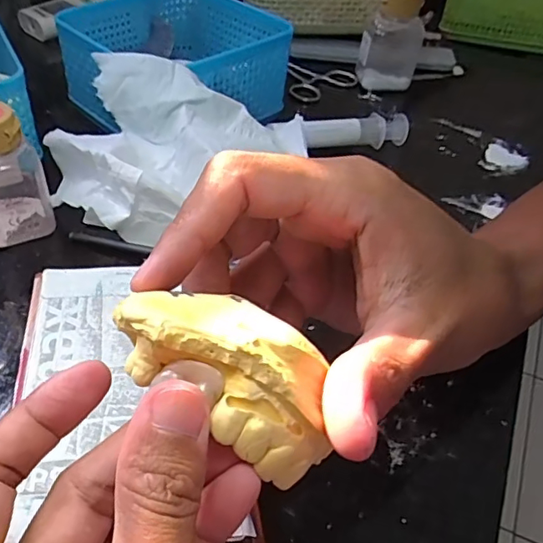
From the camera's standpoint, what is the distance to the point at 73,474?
131mm

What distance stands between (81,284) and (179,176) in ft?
0.35

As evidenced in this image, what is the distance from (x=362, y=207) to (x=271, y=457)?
3.14 inches

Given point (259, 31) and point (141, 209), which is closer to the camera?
point (141, 209)

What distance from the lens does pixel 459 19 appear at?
0.62 meters

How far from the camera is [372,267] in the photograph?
174 millimetres

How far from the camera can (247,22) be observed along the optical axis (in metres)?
0.43

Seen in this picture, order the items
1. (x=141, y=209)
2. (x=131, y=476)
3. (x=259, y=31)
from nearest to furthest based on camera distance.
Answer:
(x=131, y=476)
(x=141, y=209)
(x=259, y=31)

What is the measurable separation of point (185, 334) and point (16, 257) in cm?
21.0

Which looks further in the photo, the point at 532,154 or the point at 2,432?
the point at 532,154

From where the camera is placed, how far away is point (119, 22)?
43.5cm

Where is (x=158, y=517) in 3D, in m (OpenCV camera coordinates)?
(-0.024, 0.052, 0.104)

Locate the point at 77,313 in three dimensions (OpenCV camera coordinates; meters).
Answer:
(-0.092, 0.021, 0.239)

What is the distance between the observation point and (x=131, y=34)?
44.6cm

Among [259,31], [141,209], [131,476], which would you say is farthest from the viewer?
[259,31]

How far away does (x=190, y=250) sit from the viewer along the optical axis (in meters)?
0.15

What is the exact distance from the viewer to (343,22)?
1.726 ft

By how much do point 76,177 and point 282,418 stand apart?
0.26 metres

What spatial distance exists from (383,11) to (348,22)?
0.239 feet

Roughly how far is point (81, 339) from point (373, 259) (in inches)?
5.25

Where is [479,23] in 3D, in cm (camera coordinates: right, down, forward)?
(20.7, -24.8, 62.1)

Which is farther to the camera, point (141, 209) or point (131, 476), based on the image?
point (141, 209)

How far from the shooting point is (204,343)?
0.13 meters
